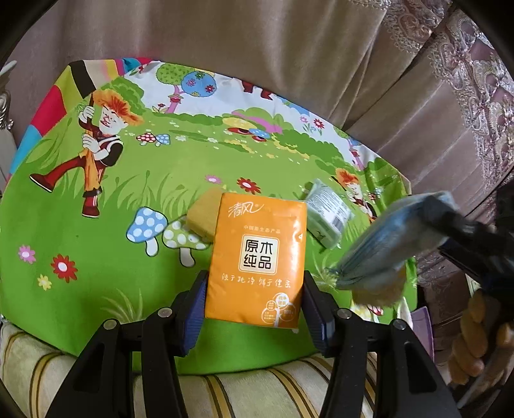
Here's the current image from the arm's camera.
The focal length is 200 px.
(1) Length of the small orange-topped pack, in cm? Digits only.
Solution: 6.9
